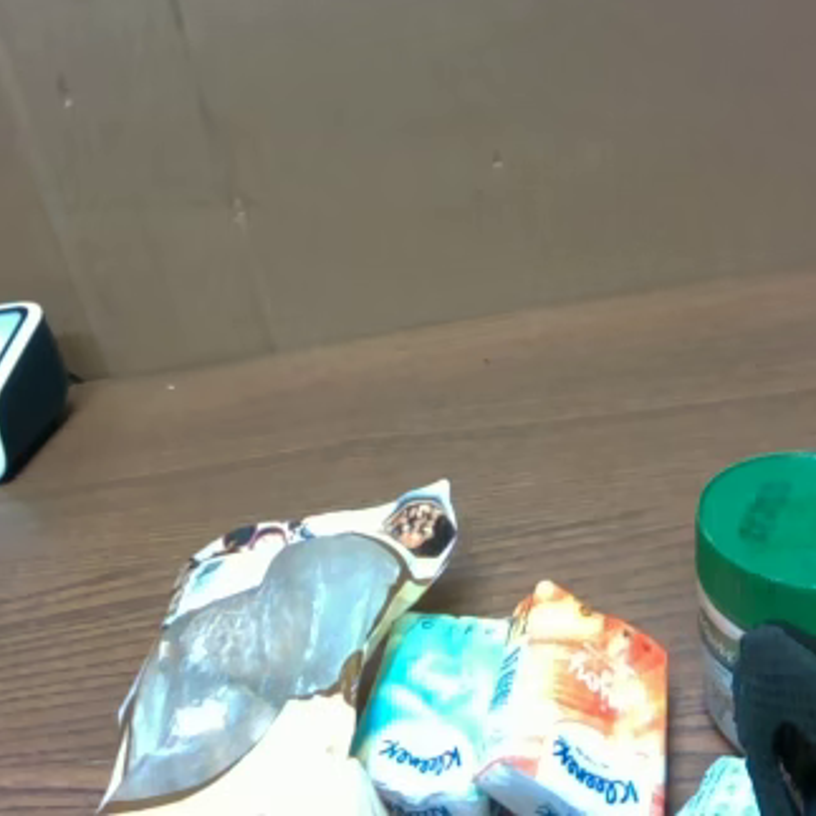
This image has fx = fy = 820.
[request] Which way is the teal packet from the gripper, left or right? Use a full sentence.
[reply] With the gripper as reference, the teal packet sits to the right.
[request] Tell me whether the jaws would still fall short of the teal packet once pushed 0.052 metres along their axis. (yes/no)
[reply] Yes
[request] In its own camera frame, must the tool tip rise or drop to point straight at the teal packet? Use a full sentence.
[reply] To point right at the teal packet, the image-frame shift for the gripper is down.
